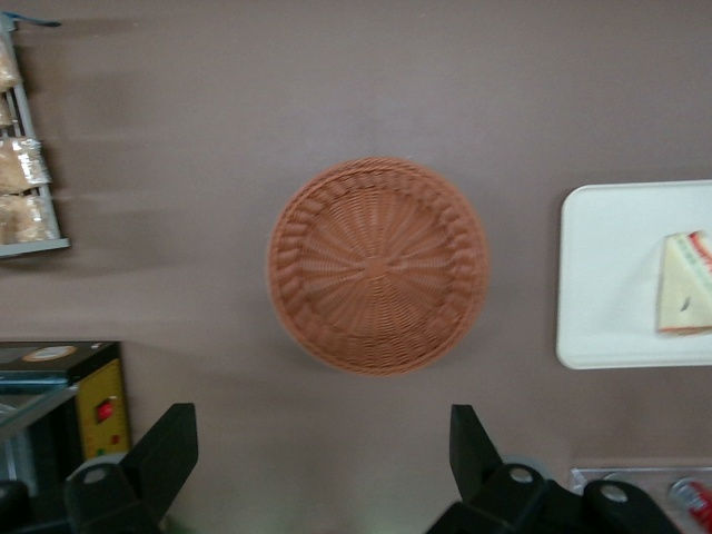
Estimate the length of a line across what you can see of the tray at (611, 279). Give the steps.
Actual size ~ 26.5 cm
Edge pixels: (634, 184), (634, 366)
Apparent size = 366 - 184 = 182 px
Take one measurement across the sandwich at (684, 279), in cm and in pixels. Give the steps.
Actual size ~ 14.7 cm
Edge pixels: (684, 233), (684, 334)
Apparent size = 334 - 233 = 101 px
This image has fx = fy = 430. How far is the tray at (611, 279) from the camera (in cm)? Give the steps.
Distance = focal length * actual size / apparent size = 430 * 26.5 / 182 = 62.6 cm
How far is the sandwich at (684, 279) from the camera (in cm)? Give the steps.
Distance = focal length * actual size / apparent size = 430 * 14.7 / 101 = 62.6 cm
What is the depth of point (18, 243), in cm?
57.6
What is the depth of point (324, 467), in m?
0.678
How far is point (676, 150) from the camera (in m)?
0.584
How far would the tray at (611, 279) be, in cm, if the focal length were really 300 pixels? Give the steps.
Distance = focal length * actual size / apparent size = 300 * 26.5 / 182 = 43.7 cm
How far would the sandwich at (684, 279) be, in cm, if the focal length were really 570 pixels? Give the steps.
Distance = focal length * actual size / apparent size = 570 * 14.7 / 101 = 83.0 cm
